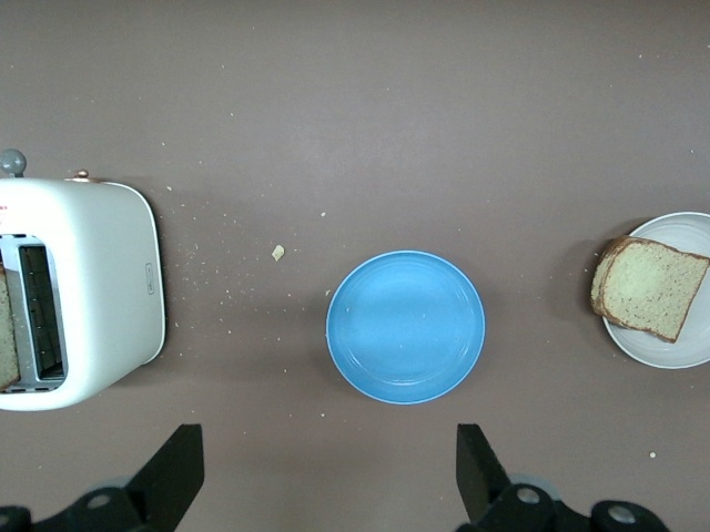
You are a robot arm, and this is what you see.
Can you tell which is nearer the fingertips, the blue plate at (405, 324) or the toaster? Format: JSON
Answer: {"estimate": "toaster"}
